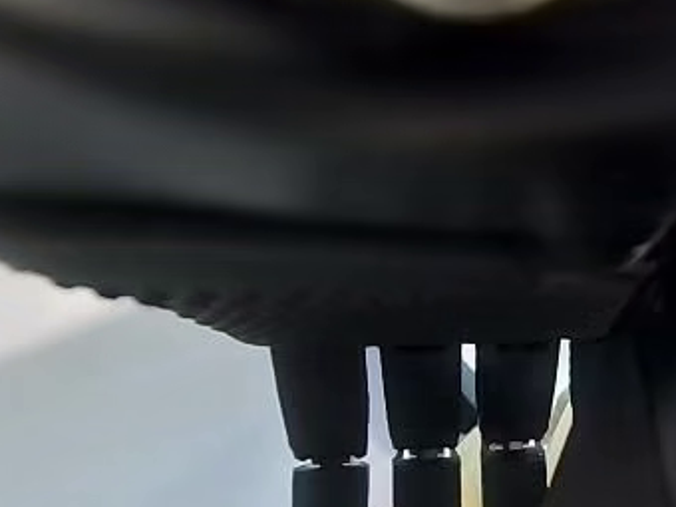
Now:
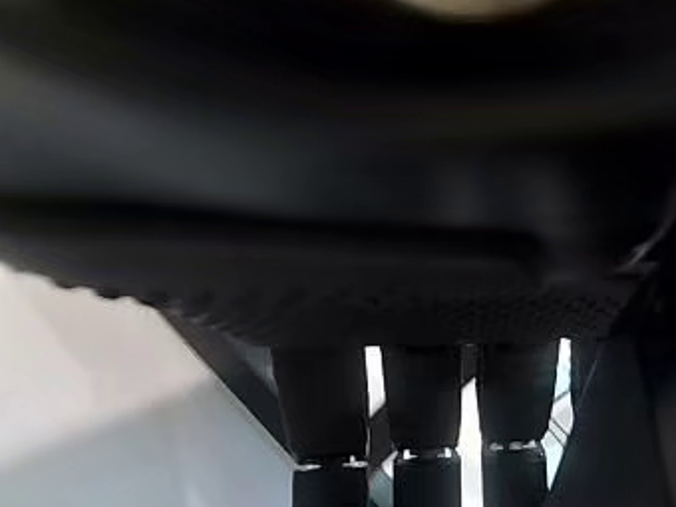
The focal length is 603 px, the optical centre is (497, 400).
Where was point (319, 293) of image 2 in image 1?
on the gripper
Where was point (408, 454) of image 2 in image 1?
on the gripper
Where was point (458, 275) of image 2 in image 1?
on the gripper
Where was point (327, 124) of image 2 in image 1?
on the gripper
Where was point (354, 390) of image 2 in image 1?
on the gripper
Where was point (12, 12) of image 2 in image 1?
on the gripper
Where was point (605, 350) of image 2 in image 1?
on the gripper
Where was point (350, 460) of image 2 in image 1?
on the gripper
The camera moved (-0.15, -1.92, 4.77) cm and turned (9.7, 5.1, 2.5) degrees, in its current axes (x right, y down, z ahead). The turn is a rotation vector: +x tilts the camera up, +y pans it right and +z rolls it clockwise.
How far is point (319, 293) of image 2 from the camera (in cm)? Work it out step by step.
Match in image 1: it moves with the camera, so can't triangulate
Estimated depth ≈ 6.9 cm
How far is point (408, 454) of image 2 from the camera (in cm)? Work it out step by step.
Match in image 1: it moves with the camera, so can't triangulate
Estimated depth ≈ 14.5 cm
